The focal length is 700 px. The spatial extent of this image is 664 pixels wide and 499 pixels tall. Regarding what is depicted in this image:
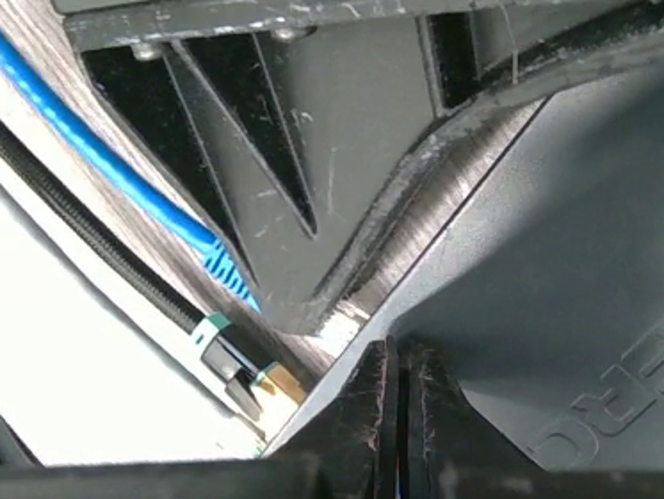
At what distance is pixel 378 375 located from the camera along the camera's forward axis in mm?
119

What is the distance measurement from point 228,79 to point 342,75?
2.0cm

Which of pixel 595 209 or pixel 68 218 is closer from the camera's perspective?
pixel 595 209

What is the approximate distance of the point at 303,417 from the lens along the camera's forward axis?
192 millimetres

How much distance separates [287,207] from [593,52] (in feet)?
0.226

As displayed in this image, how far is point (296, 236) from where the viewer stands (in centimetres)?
14.1

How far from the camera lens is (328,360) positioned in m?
0.188

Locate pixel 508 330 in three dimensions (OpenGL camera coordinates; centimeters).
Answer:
(4.1, -1.9, -15.9)

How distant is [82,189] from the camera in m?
0.204

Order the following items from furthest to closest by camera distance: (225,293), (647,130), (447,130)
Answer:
(225,293) → (647,130) → (447,130)

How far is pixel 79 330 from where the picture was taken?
0.720 feet

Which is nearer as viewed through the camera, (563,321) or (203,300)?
(563,321)

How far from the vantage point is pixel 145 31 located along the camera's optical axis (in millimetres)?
107

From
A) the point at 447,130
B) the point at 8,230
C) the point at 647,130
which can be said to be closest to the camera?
the point at 447,130

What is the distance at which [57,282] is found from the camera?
8.55 inches

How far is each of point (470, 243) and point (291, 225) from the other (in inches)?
1.69

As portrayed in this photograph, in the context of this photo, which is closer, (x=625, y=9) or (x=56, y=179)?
(x=625, y=9)

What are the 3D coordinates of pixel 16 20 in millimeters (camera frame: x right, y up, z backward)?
(-81, 60, -195)

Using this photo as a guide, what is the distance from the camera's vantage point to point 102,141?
0.178 m

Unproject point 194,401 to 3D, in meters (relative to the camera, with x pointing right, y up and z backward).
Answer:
(-0.040, -0.045, -0.210)

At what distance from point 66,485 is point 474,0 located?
6.4cm

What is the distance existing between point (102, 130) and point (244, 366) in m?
0.073
